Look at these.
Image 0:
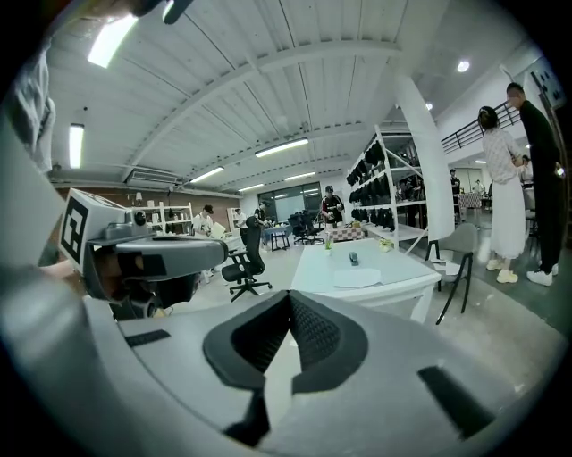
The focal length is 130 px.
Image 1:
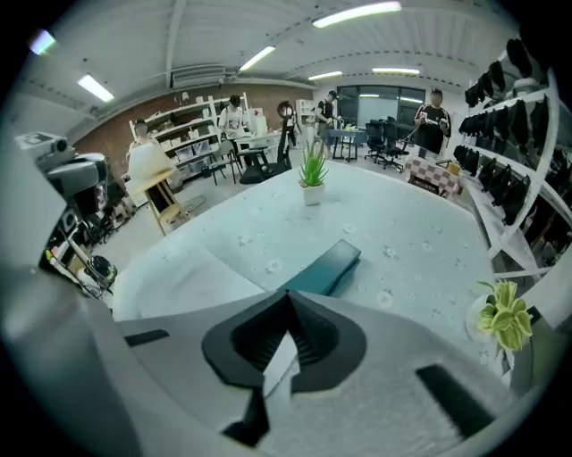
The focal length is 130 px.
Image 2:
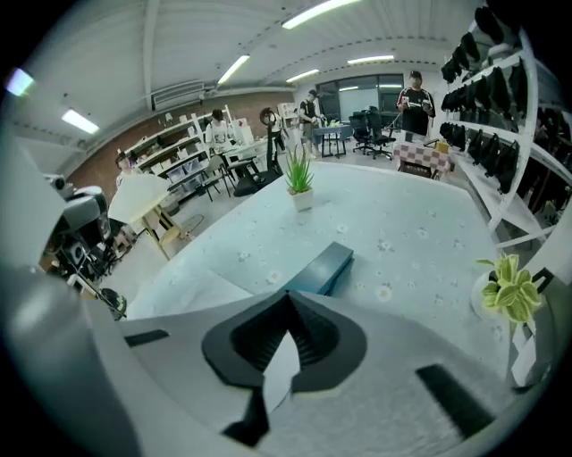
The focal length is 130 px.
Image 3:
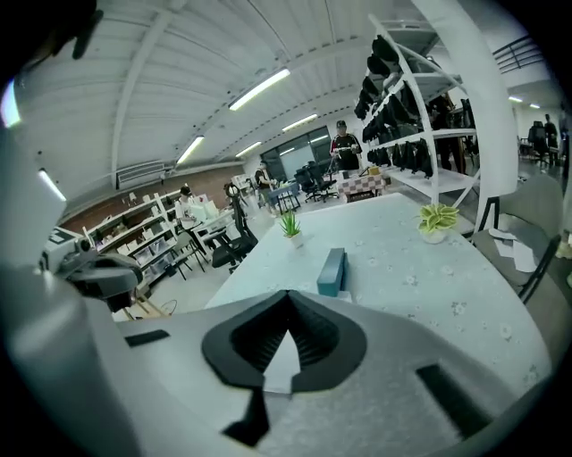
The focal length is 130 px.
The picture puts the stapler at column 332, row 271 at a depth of 0.2 metres.
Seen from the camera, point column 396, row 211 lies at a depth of 0.4 metres.
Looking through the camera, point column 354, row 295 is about 0.2 metres away.
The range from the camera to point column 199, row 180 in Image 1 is 3.0 metres.
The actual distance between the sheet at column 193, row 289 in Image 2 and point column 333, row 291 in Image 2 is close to 0.2 metres.
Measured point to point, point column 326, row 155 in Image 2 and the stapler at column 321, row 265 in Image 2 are 3.7 metres apart.
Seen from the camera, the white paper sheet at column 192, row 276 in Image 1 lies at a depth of 0.2 metres.
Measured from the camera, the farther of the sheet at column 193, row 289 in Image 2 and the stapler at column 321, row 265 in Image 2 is the sheet.
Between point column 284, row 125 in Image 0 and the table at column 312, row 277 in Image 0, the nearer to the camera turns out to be the table at column 312, row 277 in Image 0.
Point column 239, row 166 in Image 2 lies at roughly 1.1 metres from the camera.
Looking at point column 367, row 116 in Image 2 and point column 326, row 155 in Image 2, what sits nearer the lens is point column 367, row 116 in Image 2.
